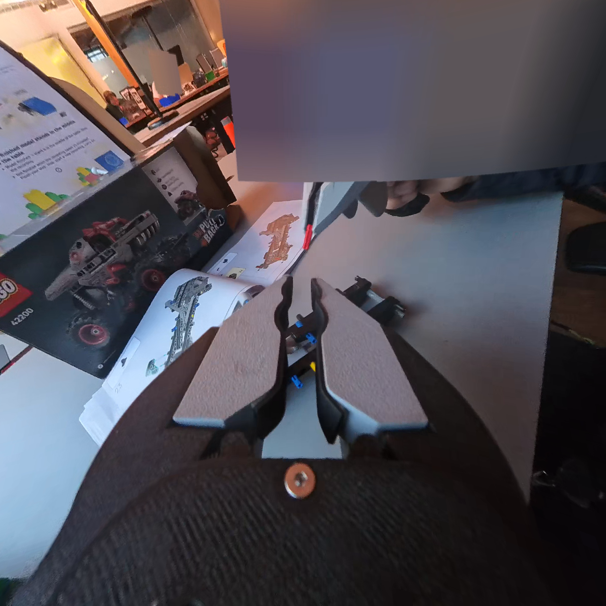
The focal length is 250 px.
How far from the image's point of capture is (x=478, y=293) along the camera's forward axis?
200 millimetres

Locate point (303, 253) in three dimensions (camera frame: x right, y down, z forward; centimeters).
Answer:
(0.0, -6.0, 31.2)

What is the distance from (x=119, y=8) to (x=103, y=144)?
6618 mm

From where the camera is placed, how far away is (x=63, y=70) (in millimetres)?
4199

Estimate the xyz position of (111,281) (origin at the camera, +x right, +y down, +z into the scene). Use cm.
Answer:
(-21.0, -2.4, 27.9)

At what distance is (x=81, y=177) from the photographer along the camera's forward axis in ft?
1.204

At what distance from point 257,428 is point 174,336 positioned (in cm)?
22.2

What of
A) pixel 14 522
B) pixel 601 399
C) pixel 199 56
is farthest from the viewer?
pixel 199 56

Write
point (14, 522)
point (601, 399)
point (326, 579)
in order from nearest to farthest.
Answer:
point (326, 579) < point (14, 522) < point (601, 399)

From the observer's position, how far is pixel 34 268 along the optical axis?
22.8cm

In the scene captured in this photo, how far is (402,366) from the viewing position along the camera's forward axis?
0.260ft

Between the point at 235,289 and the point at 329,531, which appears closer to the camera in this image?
the point at 329,531

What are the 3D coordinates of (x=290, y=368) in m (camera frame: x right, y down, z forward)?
(-0.009, 0.046, 0.179)

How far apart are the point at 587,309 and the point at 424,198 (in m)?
1.059

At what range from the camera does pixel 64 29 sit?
13.636ft

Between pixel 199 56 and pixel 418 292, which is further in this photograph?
pixel 199 56

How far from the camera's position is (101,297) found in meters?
0.274

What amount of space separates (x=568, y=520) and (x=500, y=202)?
0.259 metres

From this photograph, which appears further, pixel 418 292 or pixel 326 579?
pixel 418 292

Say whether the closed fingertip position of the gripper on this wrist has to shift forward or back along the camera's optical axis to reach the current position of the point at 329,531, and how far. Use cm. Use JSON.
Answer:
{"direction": "back", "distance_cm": 10.9}

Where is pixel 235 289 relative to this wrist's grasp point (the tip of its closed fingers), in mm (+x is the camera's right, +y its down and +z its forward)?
(-66, 1, 100)

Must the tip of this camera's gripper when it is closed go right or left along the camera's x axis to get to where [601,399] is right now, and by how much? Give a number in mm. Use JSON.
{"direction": "right", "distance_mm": 291}

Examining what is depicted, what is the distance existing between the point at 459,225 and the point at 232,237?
31.1 cm

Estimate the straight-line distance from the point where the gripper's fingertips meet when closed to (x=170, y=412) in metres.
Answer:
0.102

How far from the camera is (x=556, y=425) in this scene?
0.231 m

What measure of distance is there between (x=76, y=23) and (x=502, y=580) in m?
7.354

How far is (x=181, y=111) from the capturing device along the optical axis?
5.940 ft
